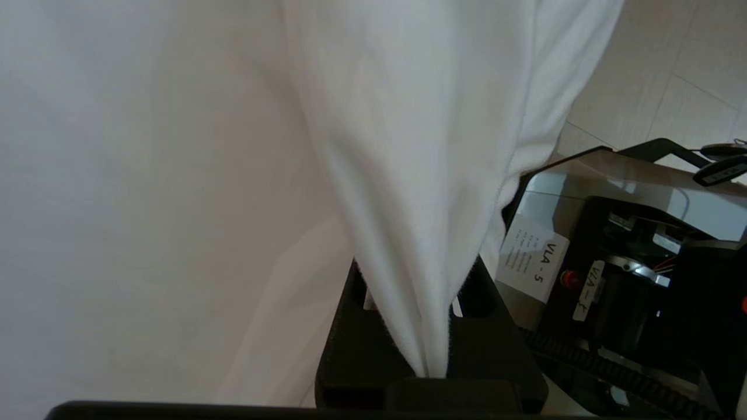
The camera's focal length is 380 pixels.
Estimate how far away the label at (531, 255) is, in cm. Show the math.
Real size ≈ 9.5 cm
Edges: (517, 289), (543, 227)
Size in the image = sqrt((543 - 517)^2 + (289 - 227)^2) = 67 px
Depth = focal length * real size / size in the image = 380 * 9.5 / 67 = 53.9 cm
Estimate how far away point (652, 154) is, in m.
0.530
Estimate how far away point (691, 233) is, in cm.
52.4
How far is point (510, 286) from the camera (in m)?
0.536
